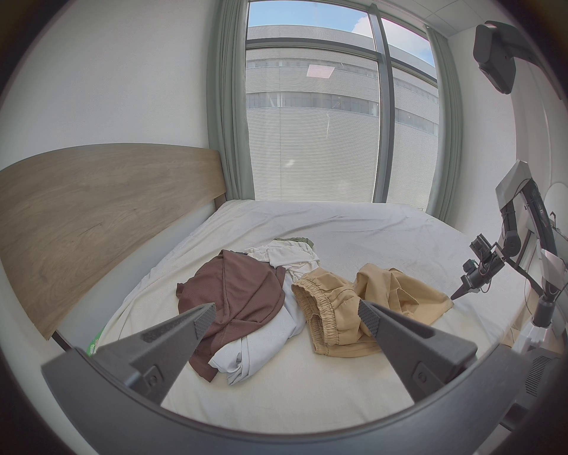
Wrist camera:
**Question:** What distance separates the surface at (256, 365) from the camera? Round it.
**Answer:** 22 cm.

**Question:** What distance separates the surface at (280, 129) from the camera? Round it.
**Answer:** 129 cm.

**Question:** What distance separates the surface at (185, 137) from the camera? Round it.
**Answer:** 81 cm.

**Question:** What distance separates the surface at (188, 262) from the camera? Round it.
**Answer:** 52 cm.

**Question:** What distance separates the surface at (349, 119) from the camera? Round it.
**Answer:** 124 cm.

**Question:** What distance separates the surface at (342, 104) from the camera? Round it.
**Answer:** 118 cm.

